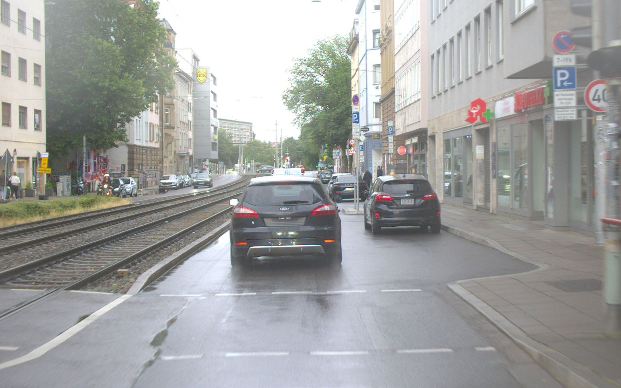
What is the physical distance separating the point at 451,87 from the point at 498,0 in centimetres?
1281

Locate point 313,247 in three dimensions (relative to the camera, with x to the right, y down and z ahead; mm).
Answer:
(84, 867, 16743)

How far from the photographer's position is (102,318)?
37.2 feet

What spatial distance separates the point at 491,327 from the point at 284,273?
6.15 meters

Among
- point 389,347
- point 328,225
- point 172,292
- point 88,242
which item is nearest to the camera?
point 389,347

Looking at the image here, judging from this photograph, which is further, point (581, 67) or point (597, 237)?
point (597, 237)

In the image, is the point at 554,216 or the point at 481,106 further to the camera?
the point at 481,106

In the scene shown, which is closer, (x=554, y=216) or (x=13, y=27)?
(x=554, y=216)

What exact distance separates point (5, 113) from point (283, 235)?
180 feet

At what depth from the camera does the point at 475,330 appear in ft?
34.3

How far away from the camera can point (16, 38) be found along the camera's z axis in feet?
231

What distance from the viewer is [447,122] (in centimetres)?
4777

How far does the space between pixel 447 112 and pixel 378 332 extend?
38135 mm

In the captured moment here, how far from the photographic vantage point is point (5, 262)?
2009cm

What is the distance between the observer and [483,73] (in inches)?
1497

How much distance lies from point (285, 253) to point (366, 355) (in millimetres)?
8361

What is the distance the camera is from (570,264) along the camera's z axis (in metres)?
16.5

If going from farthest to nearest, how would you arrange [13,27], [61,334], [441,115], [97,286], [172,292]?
1. [13,27]
2. [441,115]
3. [97,286]
4. [172,292]
5. [61,334]

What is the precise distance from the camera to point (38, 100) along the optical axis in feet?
251

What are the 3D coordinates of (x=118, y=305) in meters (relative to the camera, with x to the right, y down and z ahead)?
(-2.13, 1.28, 12.42)

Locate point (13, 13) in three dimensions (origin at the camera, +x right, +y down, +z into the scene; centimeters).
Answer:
(-1891, -1128, 7111)

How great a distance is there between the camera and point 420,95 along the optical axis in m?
56.8

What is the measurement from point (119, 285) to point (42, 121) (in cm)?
6508
